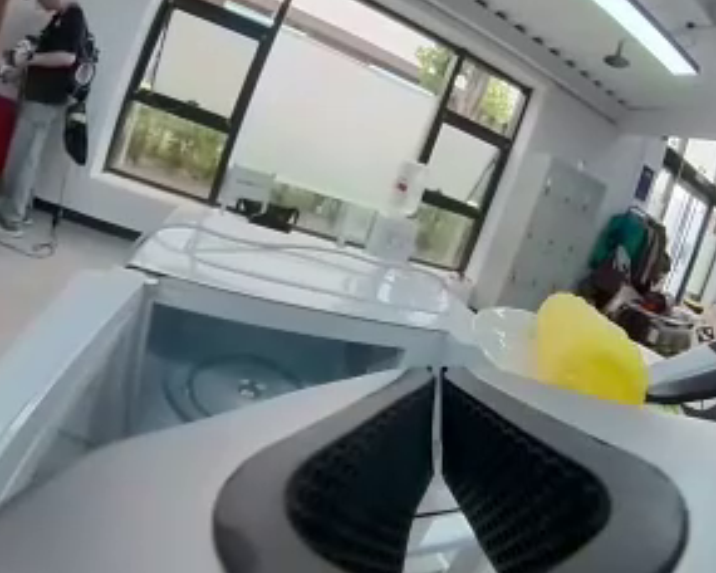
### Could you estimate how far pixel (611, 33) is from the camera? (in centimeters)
215.6 cm.

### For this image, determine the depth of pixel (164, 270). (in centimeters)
37.3 cm, roughly.

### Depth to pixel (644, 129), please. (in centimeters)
Approximately 316.6 cm.

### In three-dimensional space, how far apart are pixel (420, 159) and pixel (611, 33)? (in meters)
2.120 m or so.

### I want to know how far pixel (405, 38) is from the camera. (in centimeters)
Maybe 302.4 cm.

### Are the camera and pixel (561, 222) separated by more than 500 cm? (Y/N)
N.

